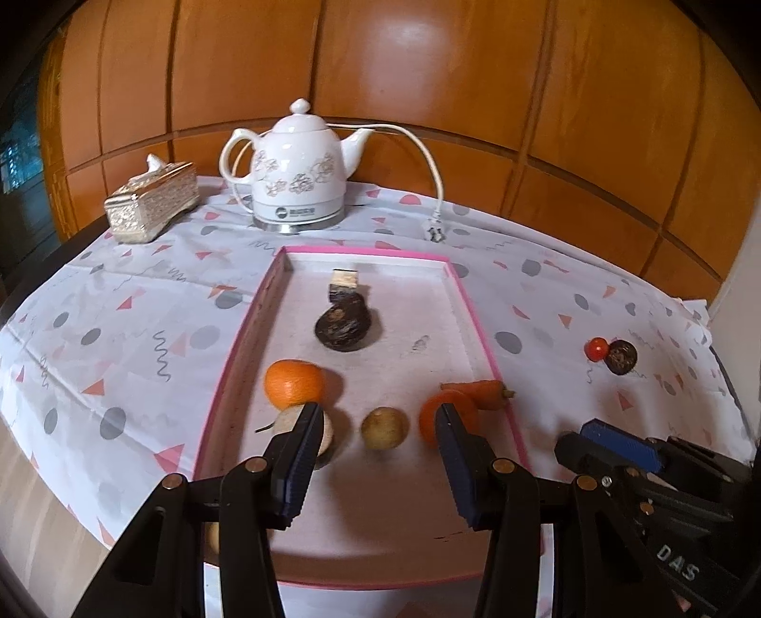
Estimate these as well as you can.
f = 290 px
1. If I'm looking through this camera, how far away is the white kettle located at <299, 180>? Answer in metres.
approx. 0.342m
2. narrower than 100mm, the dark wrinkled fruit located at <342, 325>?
yes
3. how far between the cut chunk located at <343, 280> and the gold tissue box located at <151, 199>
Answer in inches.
approx. 15.2in
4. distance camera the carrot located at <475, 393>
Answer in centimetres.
approx. 17.8cm
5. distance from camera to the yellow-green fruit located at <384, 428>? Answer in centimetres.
approx. 16.4cm
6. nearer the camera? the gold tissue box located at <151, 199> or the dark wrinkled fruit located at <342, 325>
the dark wrinkled fruit
